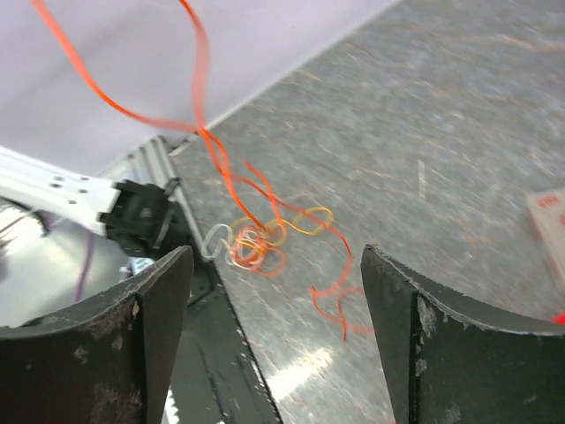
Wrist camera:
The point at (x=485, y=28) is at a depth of 57 centimeters.
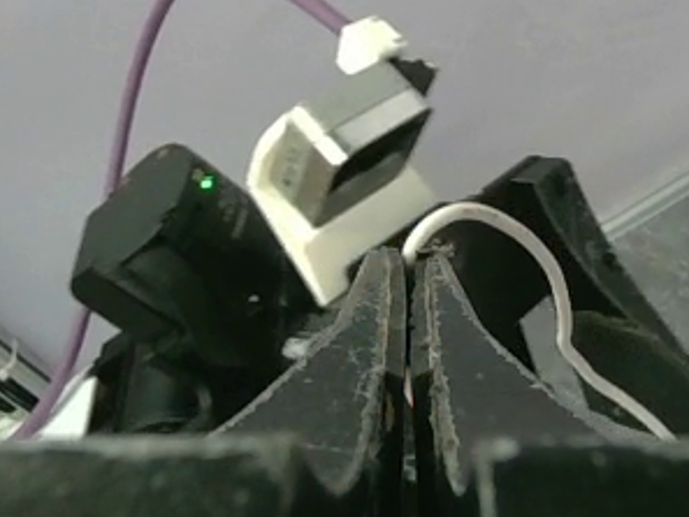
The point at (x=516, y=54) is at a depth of 72 centimeters.
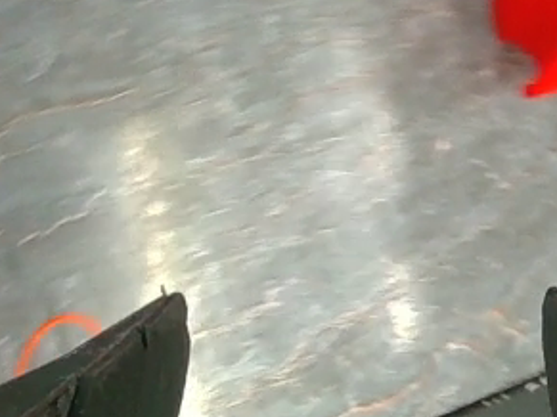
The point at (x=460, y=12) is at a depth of 32 centimeters.
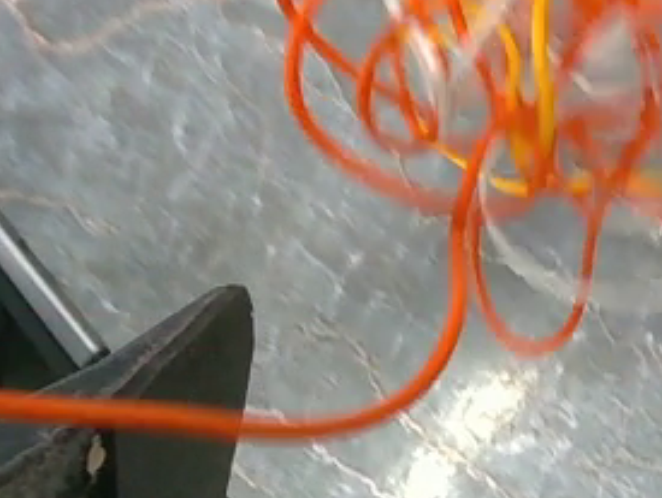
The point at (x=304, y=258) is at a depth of 31 centimeters.
